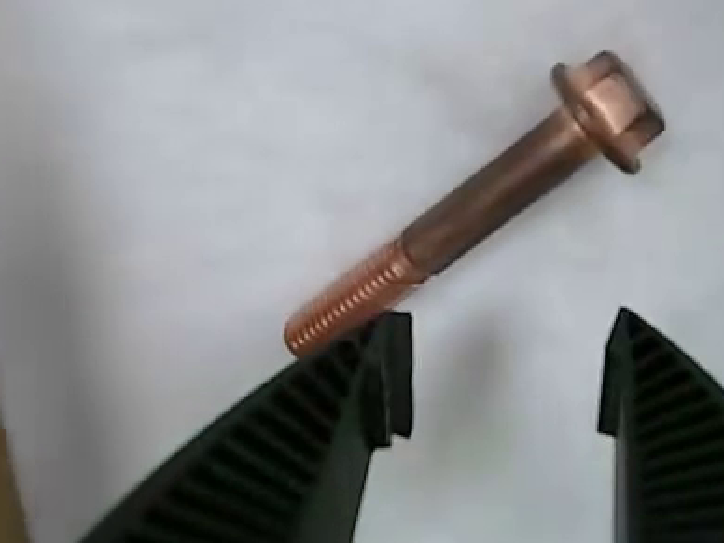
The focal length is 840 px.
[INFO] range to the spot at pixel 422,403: 17.2cm
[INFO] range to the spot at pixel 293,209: 15.4cm
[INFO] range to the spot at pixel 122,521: 9.3cm
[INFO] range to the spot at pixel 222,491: 9.8cm
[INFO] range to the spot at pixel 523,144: 14.0cm
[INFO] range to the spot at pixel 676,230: 15.1cm
